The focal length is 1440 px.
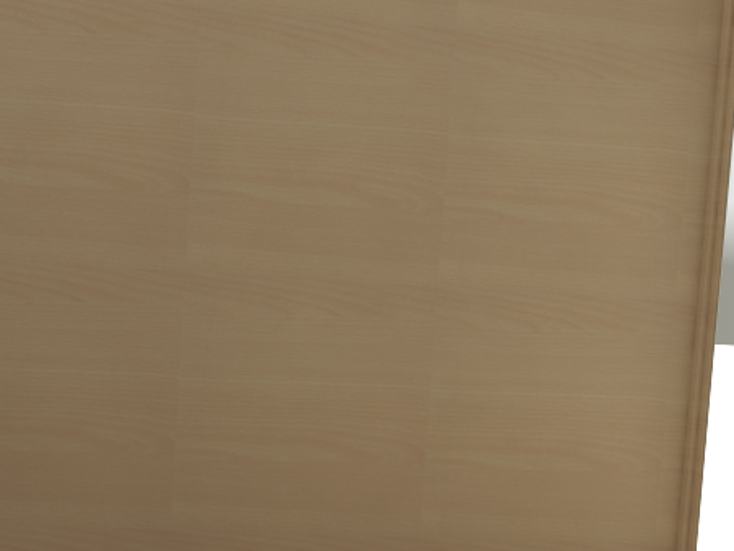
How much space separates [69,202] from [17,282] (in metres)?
0.36

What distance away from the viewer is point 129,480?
5.45m

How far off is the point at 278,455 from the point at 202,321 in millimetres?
608

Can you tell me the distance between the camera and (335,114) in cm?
559

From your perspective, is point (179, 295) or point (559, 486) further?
point (559, 486)

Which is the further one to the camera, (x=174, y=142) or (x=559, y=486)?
(x=559, y=486)

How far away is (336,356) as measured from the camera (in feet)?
18.4

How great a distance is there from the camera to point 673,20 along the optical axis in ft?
19.3

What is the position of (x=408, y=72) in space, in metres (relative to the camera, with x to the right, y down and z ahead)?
(0.16, -0.78, 5.65)

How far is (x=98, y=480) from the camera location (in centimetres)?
542

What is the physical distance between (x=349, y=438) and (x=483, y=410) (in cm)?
55

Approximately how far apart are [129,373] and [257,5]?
1.48 meters

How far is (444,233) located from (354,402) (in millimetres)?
751

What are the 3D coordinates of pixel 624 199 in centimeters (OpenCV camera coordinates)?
(103, -30, 588)

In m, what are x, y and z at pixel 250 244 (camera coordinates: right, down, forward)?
(-0.45, -0.12, 5.53)

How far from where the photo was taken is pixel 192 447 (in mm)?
5501

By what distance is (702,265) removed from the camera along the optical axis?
5.95 m

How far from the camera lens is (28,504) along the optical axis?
17.6 feet

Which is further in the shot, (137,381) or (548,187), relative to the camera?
(548,187)

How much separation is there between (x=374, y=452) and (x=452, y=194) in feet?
3.48

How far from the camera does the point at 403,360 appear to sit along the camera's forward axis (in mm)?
5687
